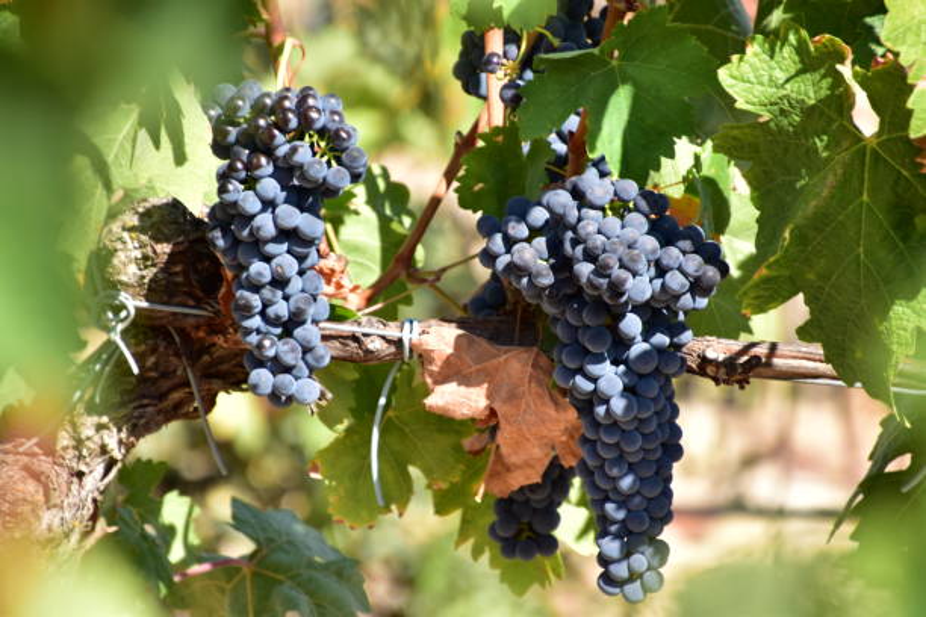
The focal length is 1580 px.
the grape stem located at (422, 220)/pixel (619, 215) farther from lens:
grape stem located at (422, 220)
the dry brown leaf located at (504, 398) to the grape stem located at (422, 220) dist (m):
0.143
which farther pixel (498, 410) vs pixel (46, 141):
pixel (498, 410)
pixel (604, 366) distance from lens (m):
0.765
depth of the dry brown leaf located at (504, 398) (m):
0.809
